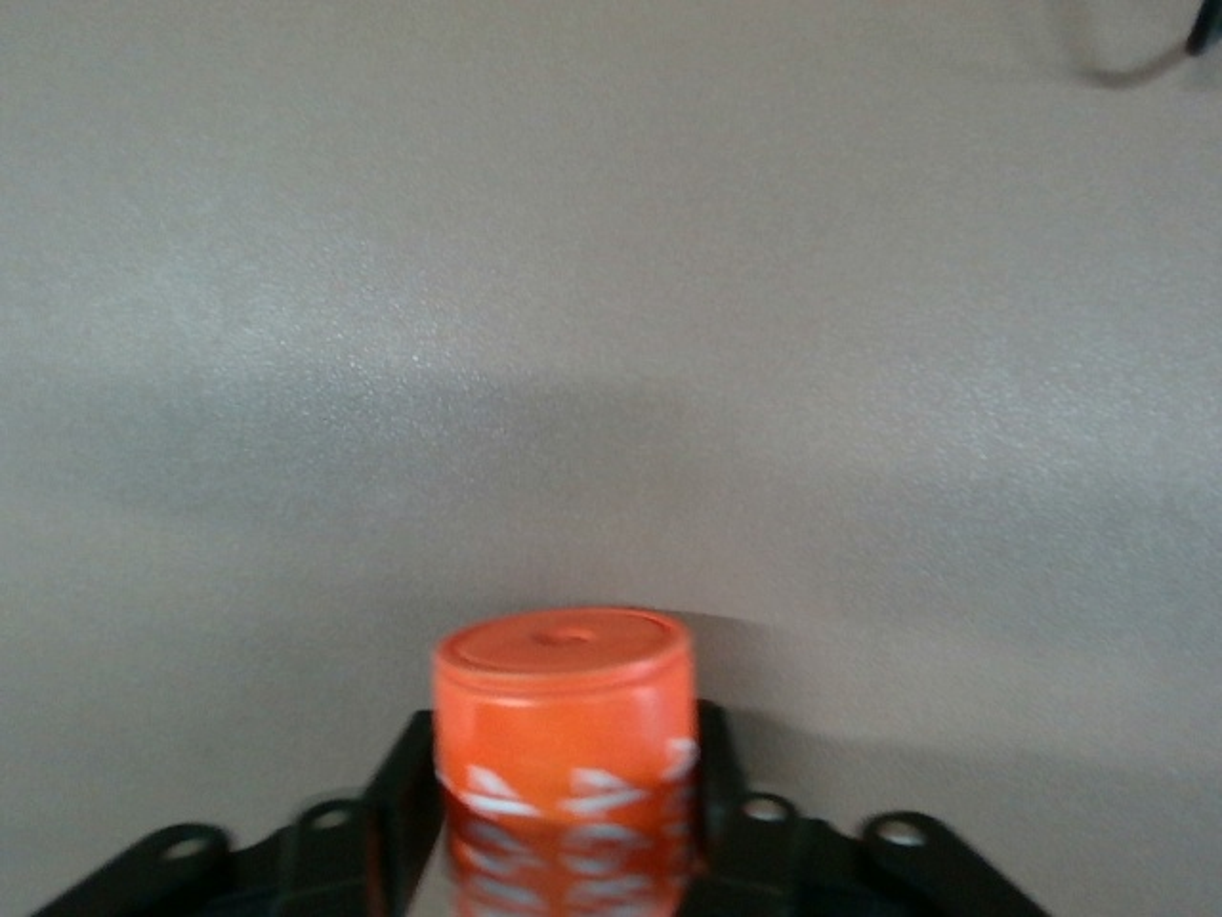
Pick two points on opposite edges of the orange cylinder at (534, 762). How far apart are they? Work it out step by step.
True size ~ 4.4 cm
Opposite edges: (436, 762), (694, 762)
Size in the image = 694 - 436 = 258 px
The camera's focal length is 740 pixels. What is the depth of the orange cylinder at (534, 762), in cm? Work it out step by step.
Distance = focal length * true size / size in the image = 740 * 4.4 / 258 = 12.6 cm
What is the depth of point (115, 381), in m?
0.165
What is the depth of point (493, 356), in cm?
15.4
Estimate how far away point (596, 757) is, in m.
0.117
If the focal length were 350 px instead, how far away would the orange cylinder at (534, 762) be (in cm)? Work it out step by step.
Distance = focal length * true size / size in the image = 350 * 4.4 / 258 = 6.0 cm
